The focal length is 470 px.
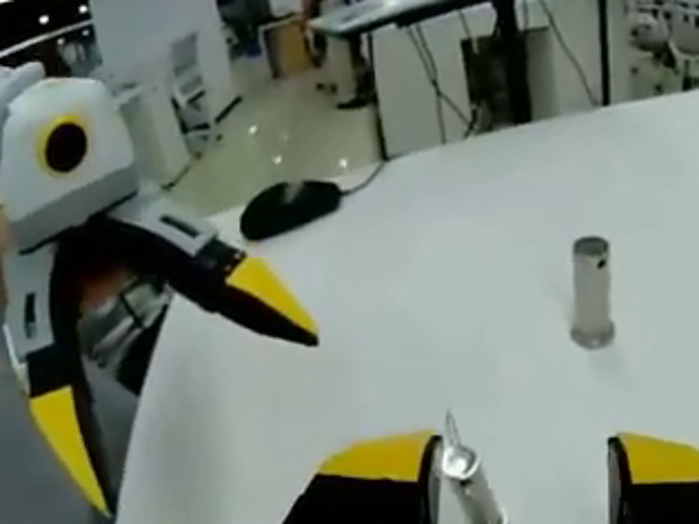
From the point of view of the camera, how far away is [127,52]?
289.8 centimetres

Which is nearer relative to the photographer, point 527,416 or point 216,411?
point 527,416

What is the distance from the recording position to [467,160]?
1.563 ft

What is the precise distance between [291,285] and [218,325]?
0.070 metres

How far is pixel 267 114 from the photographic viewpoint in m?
4.299

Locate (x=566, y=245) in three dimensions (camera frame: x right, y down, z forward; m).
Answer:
(0.157, -0.011, 0.316)

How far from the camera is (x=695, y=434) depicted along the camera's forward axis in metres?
0.168

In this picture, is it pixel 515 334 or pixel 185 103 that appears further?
pixel 185 103

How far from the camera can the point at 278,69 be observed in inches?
202.93

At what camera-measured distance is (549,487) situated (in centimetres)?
18.3

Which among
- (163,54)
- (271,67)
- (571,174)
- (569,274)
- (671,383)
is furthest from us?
(271,67)

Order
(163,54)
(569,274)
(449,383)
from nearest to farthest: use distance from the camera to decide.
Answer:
(449,383) → (569,274) → (163,54)

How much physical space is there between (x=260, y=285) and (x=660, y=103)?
1.789ft

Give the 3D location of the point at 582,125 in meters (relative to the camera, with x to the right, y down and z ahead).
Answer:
(0.261, -0.159, 0.475)

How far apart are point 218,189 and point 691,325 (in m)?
3.007

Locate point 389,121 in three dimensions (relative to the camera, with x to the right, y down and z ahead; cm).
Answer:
(16.2, -63.2, 206.5)

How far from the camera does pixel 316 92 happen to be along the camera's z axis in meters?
4.502

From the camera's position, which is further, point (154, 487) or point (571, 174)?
point (571, 174)

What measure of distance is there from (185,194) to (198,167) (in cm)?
52.8

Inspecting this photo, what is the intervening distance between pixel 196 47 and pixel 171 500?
4.091 metres

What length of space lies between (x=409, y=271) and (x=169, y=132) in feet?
11.178

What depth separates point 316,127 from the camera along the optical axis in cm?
347.5

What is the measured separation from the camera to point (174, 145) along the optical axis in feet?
10.973
